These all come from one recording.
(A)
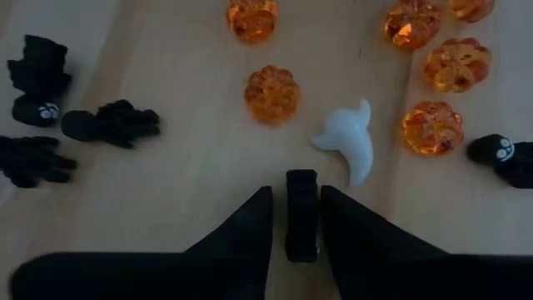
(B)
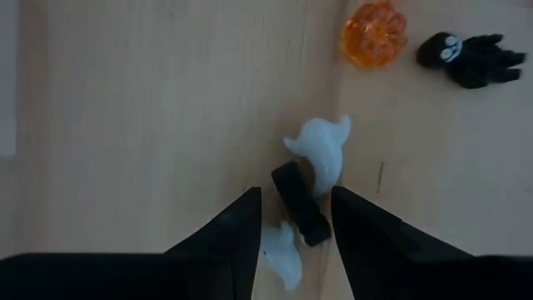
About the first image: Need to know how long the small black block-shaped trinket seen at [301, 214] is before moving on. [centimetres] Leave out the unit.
3.4
